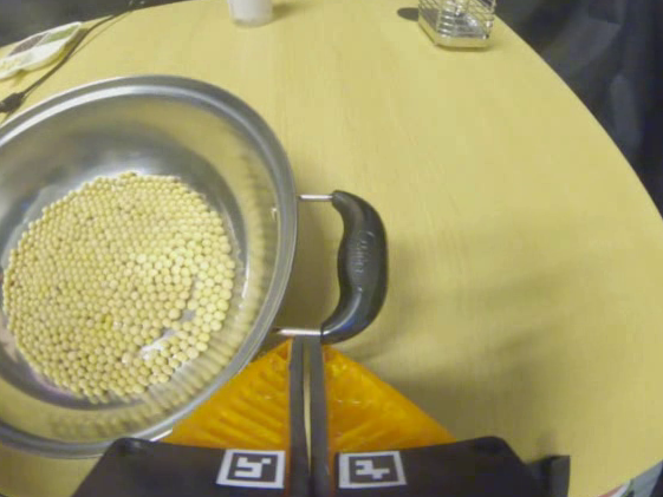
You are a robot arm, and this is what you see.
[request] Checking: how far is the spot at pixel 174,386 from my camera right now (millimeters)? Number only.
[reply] 192
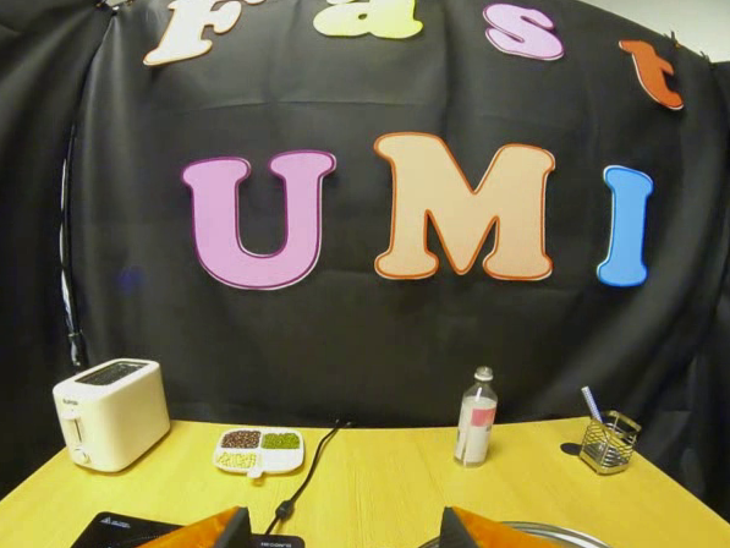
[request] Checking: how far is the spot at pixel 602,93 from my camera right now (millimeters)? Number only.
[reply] 645
